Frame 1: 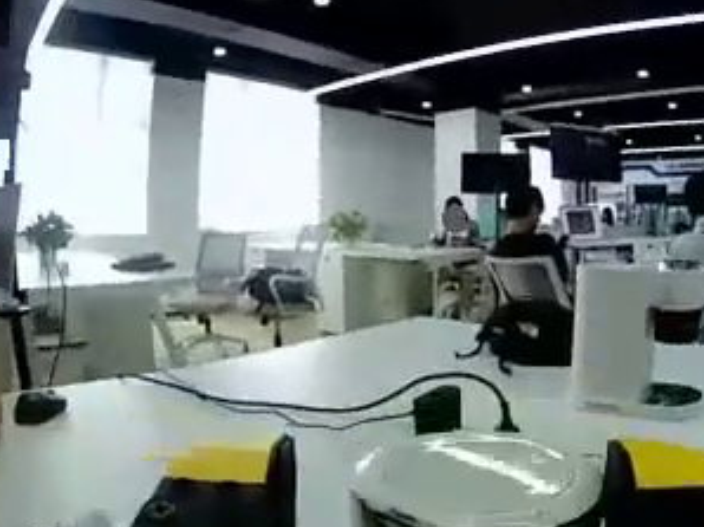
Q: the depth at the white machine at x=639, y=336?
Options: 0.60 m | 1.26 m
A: 0.60 m
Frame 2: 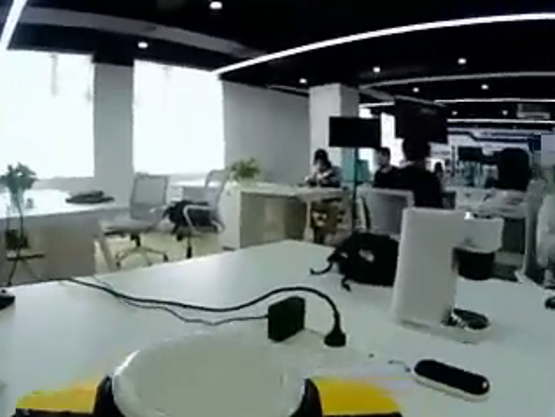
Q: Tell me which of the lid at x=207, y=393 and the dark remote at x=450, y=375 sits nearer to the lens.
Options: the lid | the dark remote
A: the lid
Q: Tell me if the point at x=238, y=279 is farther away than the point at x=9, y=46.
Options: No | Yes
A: No
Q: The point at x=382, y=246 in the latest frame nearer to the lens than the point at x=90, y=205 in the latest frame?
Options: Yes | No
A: Yes
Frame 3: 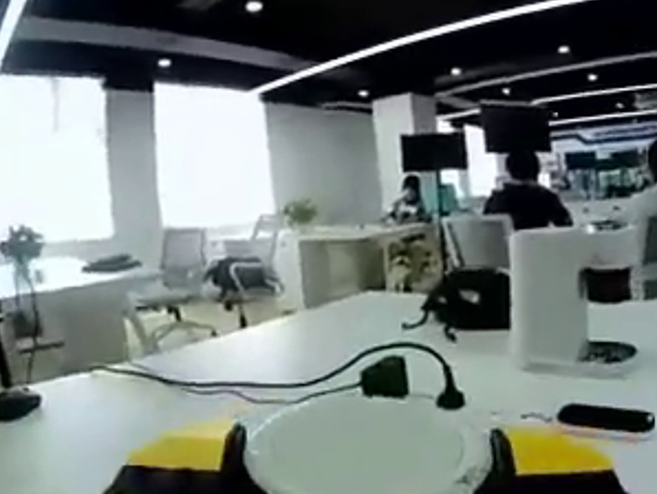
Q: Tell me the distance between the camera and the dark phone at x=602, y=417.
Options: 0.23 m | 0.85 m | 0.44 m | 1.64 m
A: 0.44 m
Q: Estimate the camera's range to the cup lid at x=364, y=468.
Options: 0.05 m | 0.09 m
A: 0.09 m
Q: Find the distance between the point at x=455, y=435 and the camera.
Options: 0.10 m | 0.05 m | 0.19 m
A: 0.10 m
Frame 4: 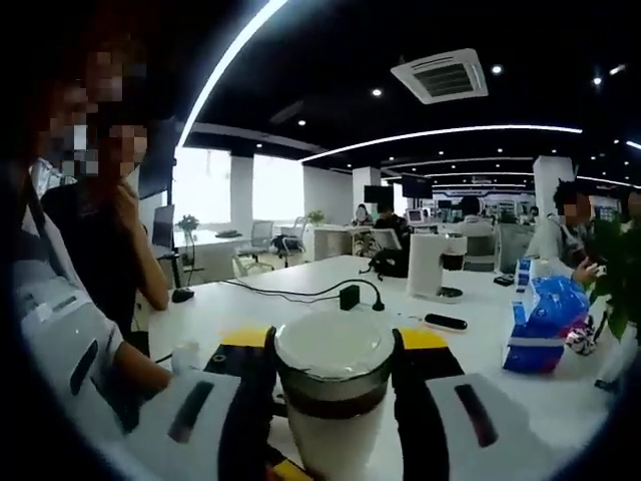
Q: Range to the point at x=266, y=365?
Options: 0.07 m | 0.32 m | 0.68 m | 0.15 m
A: 0.07 m
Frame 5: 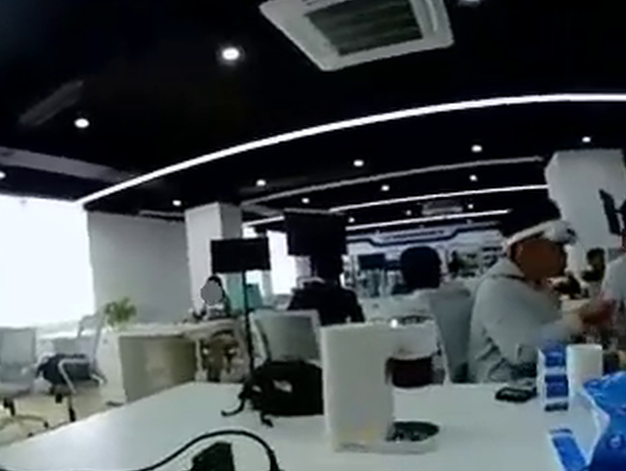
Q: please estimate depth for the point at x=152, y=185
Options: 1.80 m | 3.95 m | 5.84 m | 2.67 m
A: 5.84 m
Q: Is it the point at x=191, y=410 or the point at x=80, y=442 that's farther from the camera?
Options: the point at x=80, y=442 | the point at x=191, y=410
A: the point at x=191, y=410
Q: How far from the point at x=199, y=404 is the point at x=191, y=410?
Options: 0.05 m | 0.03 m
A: 0.05 m
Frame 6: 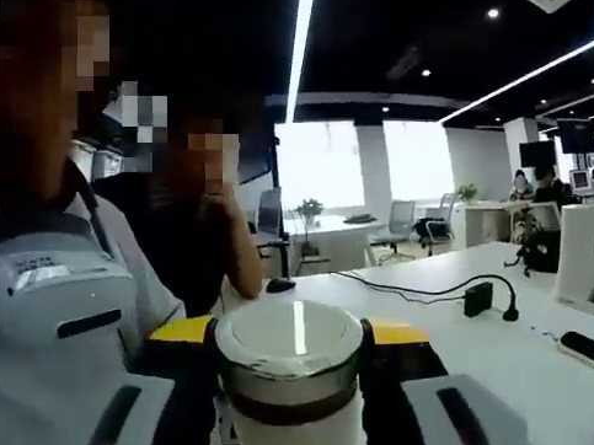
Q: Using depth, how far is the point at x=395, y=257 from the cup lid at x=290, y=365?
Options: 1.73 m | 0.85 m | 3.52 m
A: 3.52 m
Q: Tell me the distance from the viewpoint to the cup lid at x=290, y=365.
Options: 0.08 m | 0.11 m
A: 0.08 m
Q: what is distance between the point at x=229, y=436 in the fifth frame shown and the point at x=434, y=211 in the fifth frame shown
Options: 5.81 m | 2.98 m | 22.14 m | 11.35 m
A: 5.81 m
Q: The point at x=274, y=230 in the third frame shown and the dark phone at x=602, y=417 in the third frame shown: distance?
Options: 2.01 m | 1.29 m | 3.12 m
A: 3.12 m
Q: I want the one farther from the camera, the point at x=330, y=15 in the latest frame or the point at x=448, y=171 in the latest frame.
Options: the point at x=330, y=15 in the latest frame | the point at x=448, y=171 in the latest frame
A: the point at x=448, y=171 in the latest frame
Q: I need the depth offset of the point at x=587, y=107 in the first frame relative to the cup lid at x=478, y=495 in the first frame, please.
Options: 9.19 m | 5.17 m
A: 5.17 m
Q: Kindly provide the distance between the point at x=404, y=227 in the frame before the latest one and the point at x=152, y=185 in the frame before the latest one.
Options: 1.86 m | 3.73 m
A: 3.73 m
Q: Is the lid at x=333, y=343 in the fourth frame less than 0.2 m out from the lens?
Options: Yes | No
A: Yes
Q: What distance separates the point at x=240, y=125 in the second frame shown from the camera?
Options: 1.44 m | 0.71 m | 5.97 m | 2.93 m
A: 5.97 m
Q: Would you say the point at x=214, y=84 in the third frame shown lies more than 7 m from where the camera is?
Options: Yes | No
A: No
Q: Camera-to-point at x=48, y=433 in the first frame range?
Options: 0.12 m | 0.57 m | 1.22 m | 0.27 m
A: 0.57 m
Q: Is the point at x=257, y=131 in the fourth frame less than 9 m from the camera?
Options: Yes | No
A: Yes
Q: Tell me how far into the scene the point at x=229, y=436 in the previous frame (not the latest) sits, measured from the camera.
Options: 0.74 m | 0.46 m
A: 0.74 m
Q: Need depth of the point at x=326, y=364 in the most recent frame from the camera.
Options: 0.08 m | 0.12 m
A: 0.08 m
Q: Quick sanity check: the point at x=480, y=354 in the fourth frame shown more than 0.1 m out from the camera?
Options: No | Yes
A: Yes
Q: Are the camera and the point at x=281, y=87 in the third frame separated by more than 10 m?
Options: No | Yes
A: No
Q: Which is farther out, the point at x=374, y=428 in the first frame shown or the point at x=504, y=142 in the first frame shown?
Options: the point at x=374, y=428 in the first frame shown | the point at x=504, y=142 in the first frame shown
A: the point at x=504, y=142 in the first frame shown
